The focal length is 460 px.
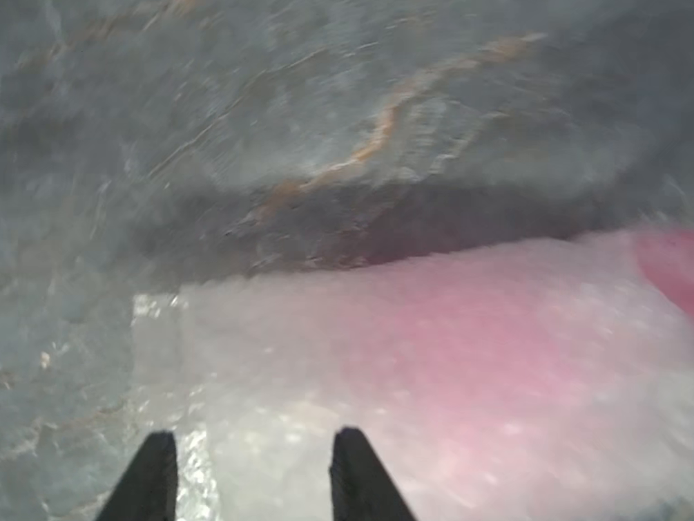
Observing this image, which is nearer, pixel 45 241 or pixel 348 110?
pixel 45 241

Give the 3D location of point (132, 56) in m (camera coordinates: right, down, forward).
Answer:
(-0.096, -0.086, 0.187)

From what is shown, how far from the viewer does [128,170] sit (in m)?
0.195

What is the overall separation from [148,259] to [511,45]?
21.1cm

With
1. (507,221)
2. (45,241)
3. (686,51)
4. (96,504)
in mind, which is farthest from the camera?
(686,51)

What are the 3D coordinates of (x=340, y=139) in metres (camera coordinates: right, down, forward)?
(-0.004, -0.056, 0.230)

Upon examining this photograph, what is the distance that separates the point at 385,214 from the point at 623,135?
0.472 ft

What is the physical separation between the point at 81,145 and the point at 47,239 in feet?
0.140

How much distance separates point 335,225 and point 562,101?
0.457ft

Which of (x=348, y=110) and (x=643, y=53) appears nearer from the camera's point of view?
(x=348, y=110)

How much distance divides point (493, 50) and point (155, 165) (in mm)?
181

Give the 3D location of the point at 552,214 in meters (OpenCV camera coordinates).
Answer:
(0.106, -0.025, 0.280)

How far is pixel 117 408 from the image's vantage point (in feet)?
0.691

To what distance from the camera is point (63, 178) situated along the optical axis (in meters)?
0.185

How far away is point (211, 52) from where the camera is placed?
200mm

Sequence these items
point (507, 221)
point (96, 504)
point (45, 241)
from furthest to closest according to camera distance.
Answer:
1. point (507, 221)
2. point (96, 504)
3. point (45, 241)

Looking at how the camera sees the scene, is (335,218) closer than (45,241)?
No

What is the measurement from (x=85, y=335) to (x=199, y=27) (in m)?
0.144

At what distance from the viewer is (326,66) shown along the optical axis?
0.221 m

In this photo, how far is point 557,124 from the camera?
0.272m

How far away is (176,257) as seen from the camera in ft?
0.687

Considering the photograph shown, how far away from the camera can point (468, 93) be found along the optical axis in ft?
0.822

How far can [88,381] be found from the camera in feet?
0.668
